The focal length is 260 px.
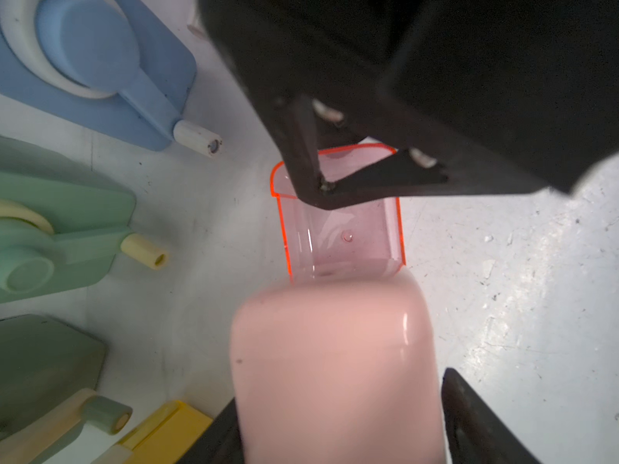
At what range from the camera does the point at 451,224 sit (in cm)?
12.2

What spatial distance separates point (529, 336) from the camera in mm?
114

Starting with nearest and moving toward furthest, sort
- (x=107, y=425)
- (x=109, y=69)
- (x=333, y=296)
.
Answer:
(x=333, y=296)
(x=109, y=69)
(x=107, y=425)

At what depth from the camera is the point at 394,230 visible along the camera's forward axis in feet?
0.42

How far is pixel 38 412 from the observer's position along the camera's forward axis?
12.9cm

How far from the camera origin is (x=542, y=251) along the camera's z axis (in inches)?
4.44

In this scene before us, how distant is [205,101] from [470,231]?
6.02 inches

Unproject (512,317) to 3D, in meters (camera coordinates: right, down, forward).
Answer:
(0.100, 0.040, 0.116)

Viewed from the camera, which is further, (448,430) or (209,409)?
(209,409)

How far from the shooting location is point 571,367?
110 millimetres

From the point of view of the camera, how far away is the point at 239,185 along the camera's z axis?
5.75 inches

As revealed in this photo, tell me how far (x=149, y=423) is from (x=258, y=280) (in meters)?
0.08

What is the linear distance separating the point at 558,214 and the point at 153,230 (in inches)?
8.27

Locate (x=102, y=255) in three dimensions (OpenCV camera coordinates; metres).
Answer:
(-0.094, 0.010, 0.136)

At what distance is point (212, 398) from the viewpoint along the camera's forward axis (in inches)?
5.90

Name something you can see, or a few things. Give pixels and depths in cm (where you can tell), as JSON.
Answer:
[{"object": "pink pencil sharpener", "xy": [335, 369], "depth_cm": 5.5}, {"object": "clear pink tray", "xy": [342, 236]}]

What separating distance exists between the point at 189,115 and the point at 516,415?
223 millimetres

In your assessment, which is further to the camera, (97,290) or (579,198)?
(97,290)
